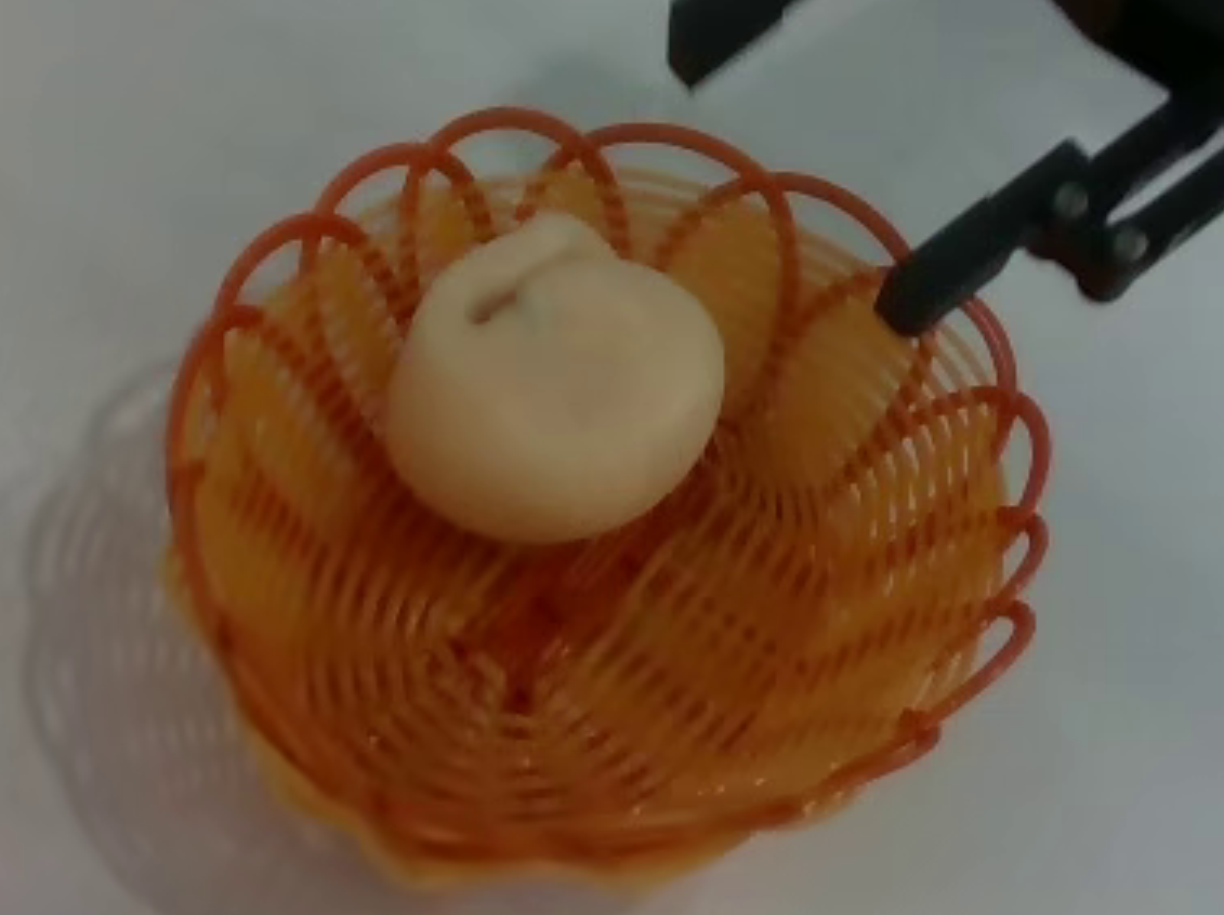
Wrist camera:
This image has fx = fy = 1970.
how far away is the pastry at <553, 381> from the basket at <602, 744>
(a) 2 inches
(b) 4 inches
(a) 2 inches
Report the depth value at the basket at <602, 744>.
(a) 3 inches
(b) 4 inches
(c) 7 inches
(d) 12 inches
(d) 12 inches
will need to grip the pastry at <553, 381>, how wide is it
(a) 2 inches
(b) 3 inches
(a) 2 inches
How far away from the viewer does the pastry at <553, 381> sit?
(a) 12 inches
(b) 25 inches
(a) 12 inches
